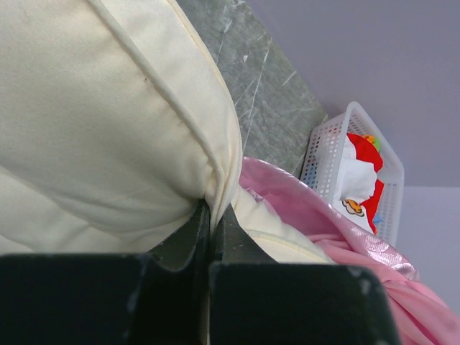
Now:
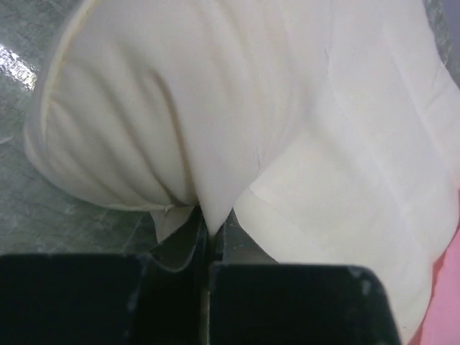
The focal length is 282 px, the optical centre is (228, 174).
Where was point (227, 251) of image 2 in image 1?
on the gripper
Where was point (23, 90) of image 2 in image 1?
out of view
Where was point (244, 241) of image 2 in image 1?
on the gripper
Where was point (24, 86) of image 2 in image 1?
out of view
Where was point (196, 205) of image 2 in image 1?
moved
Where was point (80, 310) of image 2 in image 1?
on the gripper
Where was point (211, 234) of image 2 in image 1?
on the gripper
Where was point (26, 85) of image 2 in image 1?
out of view
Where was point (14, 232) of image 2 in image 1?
out of view
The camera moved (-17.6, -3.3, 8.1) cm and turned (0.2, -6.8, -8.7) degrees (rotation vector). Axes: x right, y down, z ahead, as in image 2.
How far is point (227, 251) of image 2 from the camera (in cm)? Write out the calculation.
In image 1: it moves with the camera, so can't triangulate
Depth ~ 8.2 cm
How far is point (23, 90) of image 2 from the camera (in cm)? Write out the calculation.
In image 1: out of view, so can't triangulate
Depth ~ 14.7 cm
